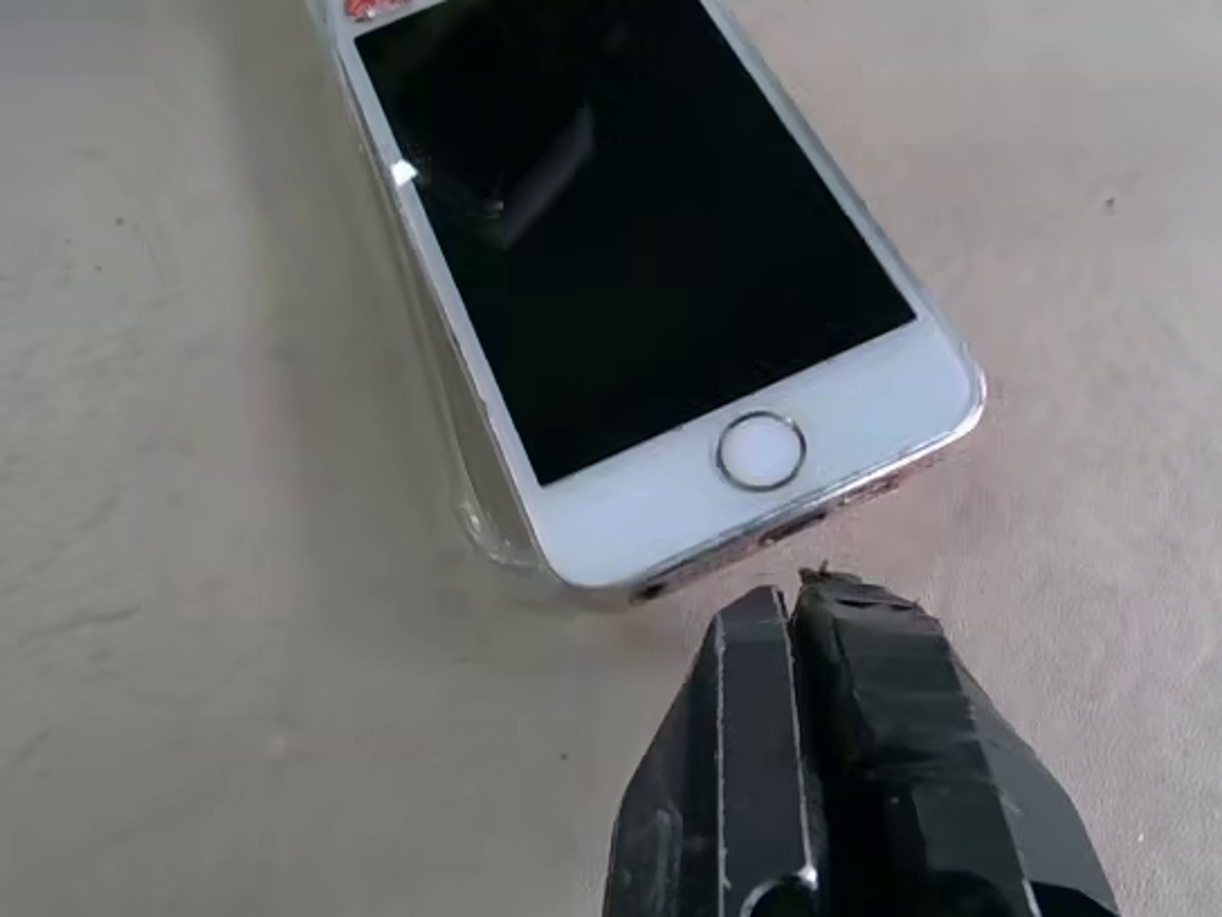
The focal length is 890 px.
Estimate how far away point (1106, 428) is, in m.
0.12
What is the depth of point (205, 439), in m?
0.12
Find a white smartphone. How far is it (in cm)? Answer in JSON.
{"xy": [701, 353], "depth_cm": 11.2}
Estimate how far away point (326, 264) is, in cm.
12.9
